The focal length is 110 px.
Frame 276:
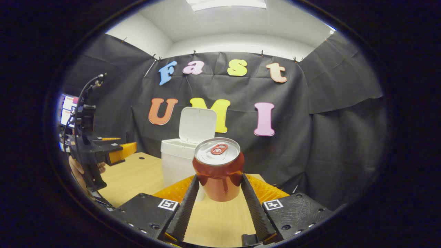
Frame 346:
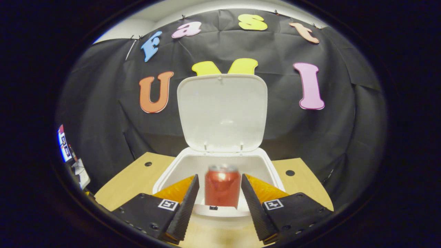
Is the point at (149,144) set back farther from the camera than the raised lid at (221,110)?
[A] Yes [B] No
[A] Yes
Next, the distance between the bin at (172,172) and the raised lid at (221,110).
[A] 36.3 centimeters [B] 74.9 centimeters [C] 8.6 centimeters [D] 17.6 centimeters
[D] 17.6 centimeters
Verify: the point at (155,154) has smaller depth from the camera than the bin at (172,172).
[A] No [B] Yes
[A] No
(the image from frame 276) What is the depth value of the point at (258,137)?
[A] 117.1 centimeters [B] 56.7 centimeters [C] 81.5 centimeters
[C] 81.5 centimeters
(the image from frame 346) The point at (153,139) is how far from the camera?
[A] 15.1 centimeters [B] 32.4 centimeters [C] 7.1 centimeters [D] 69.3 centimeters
[D] 69.3 centimeters
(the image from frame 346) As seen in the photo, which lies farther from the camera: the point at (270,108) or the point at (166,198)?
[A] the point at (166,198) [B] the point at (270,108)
[B] the point at (270,108)
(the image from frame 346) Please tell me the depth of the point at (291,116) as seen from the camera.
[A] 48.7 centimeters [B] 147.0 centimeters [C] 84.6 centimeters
[A] 48.7 centimeters
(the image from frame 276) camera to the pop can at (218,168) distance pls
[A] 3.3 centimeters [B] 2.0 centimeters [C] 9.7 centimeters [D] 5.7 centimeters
[C] 9.7 centimeters
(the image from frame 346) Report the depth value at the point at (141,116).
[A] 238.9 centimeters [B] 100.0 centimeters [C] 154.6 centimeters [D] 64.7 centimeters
[D] 64.7 centimeters
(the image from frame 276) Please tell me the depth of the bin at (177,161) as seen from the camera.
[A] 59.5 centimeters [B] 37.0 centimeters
[B] 37.0 centimeters
